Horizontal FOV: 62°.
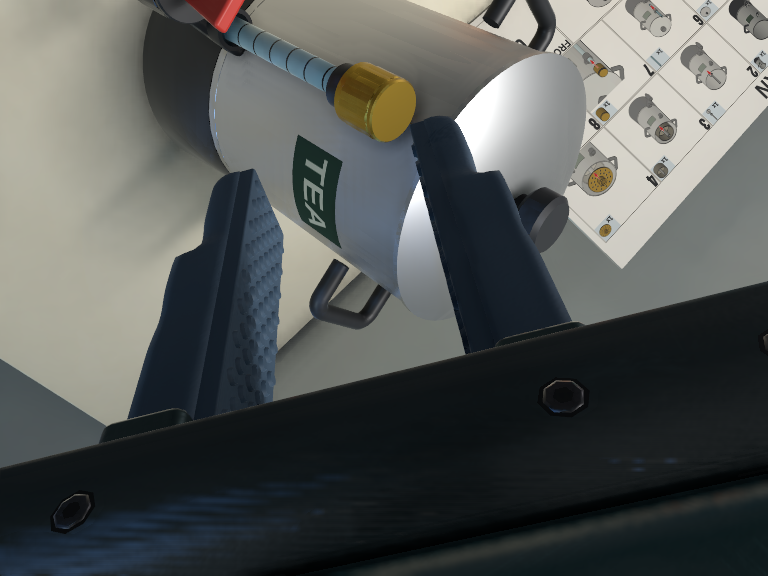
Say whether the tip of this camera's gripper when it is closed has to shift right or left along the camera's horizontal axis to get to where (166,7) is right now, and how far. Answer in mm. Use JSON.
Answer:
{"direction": "left", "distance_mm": 95}

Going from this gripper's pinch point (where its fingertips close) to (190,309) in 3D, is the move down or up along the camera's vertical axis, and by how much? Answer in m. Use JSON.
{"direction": "down", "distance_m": 0.029}

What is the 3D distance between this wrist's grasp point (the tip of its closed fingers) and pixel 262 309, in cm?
4.3

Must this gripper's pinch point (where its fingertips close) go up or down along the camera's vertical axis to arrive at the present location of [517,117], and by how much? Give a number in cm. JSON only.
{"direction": "up", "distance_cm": 6.5}

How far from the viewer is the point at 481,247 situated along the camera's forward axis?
0.330 feet

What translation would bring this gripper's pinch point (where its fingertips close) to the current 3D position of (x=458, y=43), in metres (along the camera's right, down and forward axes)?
(0.050, -0.108, 0.195)

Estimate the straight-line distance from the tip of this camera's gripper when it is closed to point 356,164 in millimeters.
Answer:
199

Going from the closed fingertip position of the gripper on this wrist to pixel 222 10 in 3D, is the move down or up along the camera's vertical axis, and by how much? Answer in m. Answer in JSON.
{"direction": "up", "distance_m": 0.100}

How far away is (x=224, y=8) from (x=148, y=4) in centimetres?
5.6

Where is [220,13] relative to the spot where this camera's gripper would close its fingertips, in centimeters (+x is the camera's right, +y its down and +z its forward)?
(-6.4, -9.9, 13.7)

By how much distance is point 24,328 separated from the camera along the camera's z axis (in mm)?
511

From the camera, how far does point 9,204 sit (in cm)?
45.1

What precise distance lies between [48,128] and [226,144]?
0.128 metres

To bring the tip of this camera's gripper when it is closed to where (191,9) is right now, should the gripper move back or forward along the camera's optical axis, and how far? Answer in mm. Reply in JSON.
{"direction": "forward", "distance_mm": 165}

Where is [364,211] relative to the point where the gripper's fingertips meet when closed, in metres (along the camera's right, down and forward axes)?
(-0.001, -0.017, 0.198)

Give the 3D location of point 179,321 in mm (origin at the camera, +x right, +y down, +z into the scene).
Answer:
(-34, 6, 107)

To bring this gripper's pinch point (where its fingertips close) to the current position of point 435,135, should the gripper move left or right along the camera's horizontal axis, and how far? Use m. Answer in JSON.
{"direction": "right", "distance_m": 0.020}

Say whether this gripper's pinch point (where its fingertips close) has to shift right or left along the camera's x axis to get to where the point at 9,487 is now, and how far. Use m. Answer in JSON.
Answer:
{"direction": "left", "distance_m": 0.031}

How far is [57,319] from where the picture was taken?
52.8 cm
